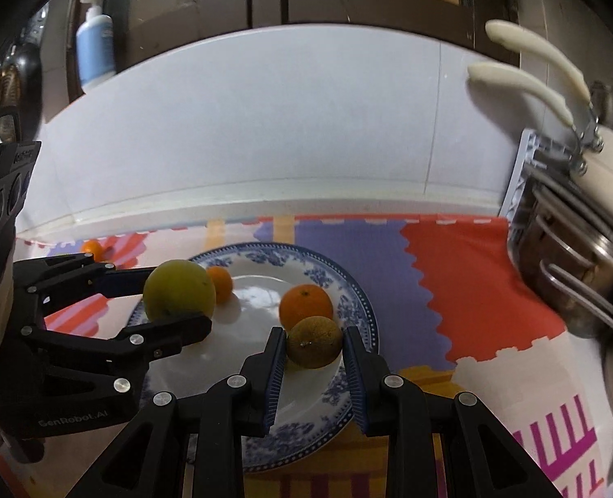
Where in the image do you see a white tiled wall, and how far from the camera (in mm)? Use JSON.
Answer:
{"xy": [270, 128], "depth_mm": 255}

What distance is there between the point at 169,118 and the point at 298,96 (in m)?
0.155

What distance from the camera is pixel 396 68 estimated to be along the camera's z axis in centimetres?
20.4

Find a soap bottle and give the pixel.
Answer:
(94,38)

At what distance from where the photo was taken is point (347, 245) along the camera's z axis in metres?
0.272

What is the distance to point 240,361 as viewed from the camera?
0.171m

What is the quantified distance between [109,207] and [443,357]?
47.6 centimetres

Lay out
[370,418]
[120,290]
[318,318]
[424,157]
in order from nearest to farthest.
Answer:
[370,418] < [318,318] < [120,290] < [424,157]

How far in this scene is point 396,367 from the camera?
0.535ft

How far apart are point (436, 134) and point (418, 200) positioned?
0.087 m

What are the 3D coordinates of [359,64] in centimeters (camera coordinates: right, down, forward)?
(5.3, -19.3, 20.6)

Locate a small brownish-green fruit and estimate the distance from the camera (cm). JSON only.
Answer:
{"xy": [315, 341], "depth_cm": 10.0}

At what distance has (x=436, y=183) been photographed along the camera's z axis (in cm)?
28.4

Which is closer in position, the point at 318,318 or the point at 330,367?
the point at 318,318

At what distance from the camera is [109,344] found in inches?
3.10

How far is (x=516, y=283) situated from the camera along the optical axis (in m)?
0.210

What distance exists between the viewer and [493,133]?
231 millimetres

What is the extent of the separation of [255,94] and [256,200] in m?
0.125

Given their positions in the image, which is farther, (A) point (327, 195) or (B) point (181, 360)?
(A) point (327, 195)

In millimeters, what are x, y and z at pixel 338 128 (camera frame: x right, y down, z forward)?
(34, -133, 254)
